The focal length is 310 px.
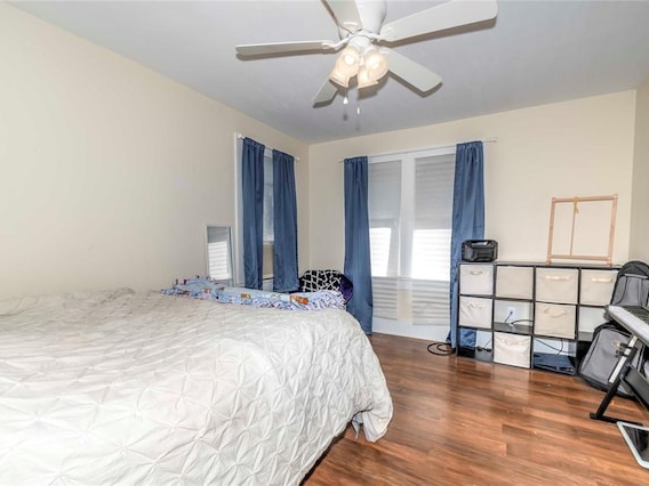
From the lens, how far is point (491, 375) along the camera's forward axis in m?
2.80

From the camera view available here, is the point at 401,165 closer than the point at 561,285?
No

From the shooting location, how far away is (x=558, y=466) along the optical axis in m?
1.70

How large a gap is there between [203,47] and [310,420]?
2388 mm

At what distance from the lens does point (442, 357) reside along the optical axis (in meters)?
3.20

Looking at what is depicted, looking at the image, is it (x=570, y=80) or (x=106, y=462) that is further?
(x=570, y=80)

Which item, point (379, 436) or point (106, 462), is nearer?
point (106, 462)

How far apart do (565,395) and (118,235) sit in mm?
3587

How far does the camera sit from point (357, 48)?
1.50 m

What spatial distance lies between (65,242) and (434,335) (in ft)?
11.9

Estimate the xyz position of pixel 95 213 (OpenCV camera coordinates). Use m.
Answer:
(-1.57, -0.20, 2.08)

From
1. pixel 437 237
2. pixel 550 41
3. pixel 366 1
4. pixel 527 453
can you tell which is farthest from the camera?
pixel 437 237

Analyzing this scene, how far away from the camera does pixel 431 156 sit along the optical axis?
12.1 feet

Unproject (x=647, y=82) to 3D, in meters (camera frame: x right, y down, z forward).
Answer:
(2.67, -1.33, 2.64)

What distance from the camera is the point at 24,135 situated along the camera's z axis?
5.72ft

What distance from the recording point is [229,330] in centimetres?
137

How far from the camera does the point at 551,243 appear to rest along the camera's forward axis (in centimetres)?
317

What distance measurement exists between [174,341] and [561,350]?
3.65m

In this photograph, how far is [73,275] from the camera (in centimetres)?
196

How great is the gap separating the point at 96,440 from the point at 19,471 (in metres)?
0.13

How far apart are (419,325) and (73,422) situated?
3570 mm

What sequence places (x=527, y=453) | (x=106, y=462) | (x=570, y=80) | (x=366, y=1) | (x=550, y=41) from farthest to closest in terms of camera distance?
1. (x=570, y=80)
2. (x=550, y=41)
3. (x=527, y=453)
4. (x=366, y=1)
5. (x=106, y=462)

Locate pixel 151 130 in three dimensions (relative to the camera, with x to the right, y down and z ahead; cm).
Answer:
(-138, -89, 243)
